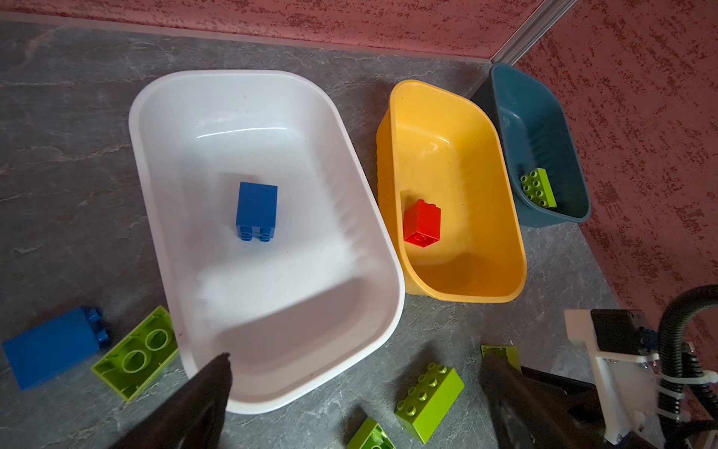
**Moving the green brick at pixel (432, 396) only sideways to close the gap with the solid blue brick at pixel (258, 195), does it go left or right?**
left

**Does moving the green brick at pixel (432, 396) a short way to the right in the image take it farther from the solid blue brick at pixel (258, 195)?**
yes

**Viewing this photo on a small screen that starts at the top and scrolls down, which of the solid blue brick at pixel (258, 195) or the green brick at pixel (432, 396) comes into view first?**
the solid blue brick

